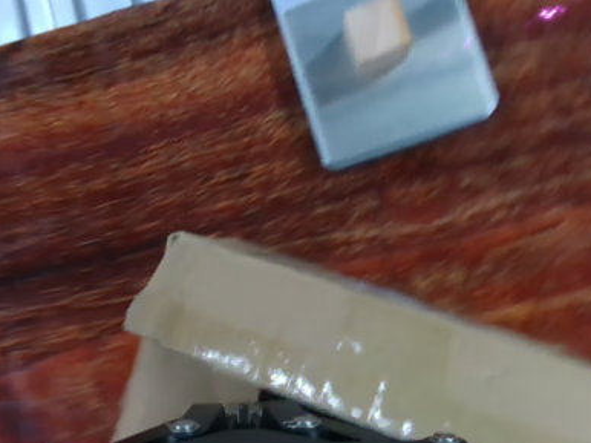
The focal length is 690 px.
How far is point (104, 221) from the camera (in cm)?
46.3
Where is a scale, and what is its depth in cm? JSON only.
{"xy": [382, 112], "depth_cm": 42.3}
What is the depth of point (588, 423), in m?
0.26
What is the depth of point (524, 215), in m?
0.42
